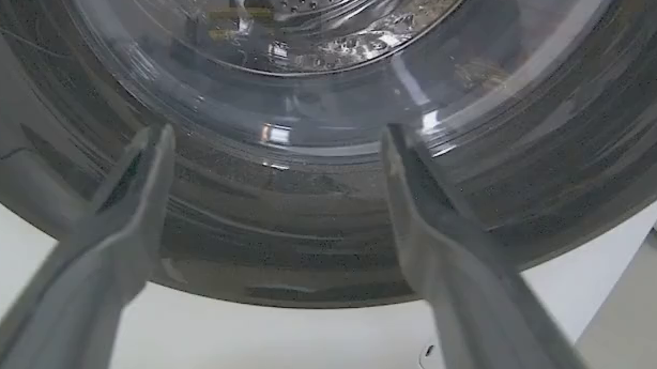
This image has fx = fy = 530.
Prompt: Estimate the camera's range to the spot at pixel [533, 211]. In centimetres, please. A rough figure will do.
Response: Depth: 36 cm.

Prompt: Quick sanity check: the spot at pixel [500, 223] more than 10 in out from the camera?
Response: yes

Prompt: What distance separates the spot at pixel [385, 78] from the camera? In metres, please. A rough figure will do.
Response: About 0.36 m from the camera.

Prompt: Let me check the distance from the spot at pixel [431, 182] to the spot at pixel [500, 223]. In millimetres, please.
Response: Just about 289 mm.

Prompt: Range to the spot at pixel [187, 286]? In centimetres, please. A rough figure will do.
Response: Roughly 36 cm from the viewpoint.

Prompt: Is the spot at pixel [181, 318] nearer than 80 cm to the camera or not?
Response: yes

